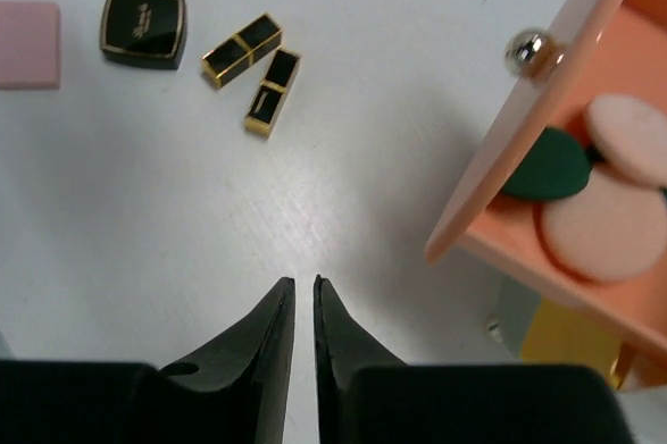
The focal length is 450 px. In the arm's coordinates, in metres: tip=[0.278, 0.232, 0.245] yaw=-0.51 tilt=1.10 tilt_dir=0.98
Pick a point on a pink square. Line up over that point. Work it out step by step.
Pink square: pixel (25, 27)
Where the gripper would land: (271, 313)
Offset right in the image ≈ -0.215 m
Offset up in the image ≈ 0.234 m
Image right, in the arm's axes = (cos(yaw), sin(yaw)) = (cos(-0.51), sin(-0.51)) = (0.873, -0.488)
Image up, in the arm's axes = (-sin(yaw), cos(yaw)) = (0.488, 0.873)
Move = offset right · image right + offset up · image up = -0.215 · (0.873, -0.488) + 0.234 · (0.488, 0.873) = (-0.074, 0.309) m
Goal = tip + move = (0.278, 0.232) + (-0.074, 0.309) = (0.204, 0.541) m
Distance to move = √((-0.074)² + 0.309²) = 0.318 m
Lined up to begin with (within 0.02 m)? 0.318 ≥ 0.02, so no
